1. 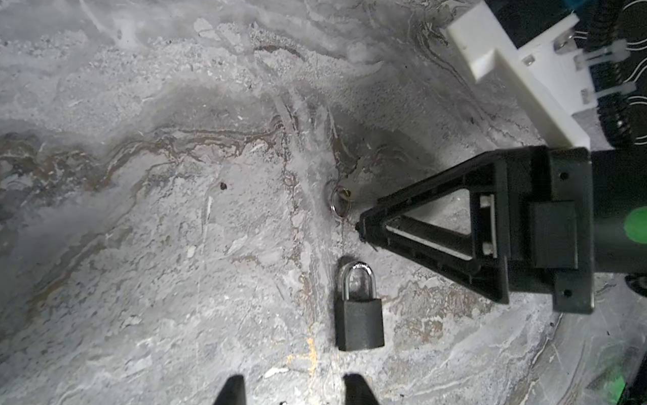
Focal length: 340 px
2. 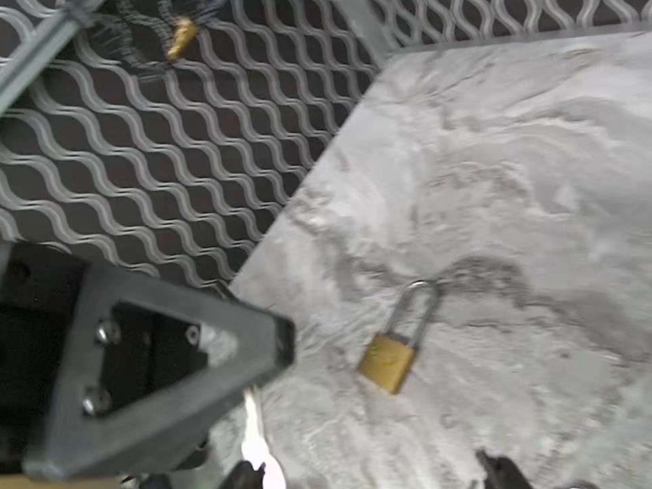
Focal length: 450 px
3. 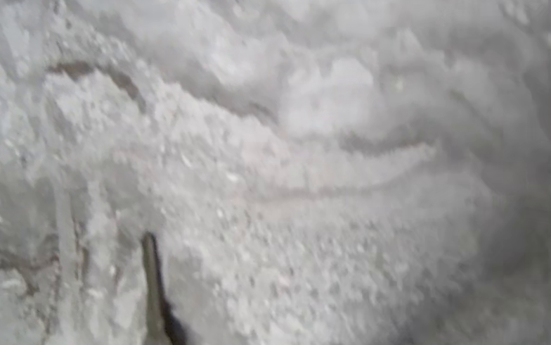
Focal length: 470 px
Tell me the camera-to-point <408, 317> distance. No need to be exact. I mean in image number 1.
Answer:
25 centimeters
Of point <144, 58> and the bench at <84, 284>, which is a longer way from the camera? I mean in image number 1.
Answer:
Point <144, 58>
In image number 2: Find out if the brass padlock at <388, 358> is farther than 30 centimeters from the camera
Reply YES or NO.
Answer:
YES
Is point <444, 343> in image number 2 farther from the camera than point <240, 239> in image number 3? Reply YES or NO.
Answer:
YES
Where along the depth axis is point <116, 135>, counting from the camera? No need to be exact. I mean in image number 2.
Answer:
70 centimeters
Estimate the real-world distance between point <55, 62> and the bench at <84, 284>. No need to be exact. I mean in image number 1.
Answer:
10 centimeters
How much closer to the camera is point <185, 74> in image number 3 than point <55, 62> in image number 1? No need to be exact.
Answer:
3 centimeters
